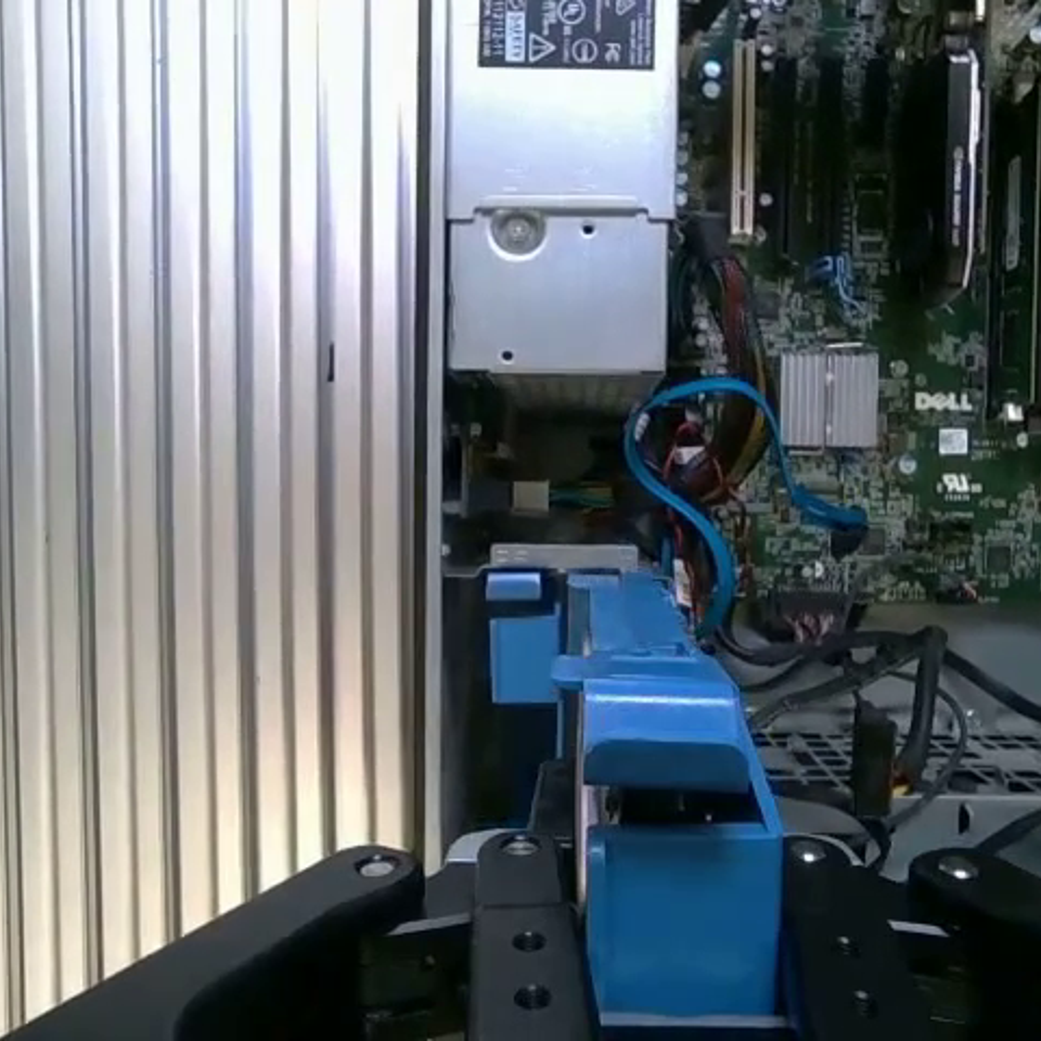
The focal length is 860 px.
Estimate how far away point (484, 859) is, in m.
0.11
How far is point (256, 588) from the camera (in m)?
0.41
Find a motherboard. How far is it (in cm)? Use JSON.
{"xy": [953, 248], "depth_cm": 31.9}
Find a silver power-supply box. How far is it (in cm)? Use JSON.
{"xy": [562, 85], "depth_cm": 24.2}
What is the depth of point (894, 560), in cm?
39.2
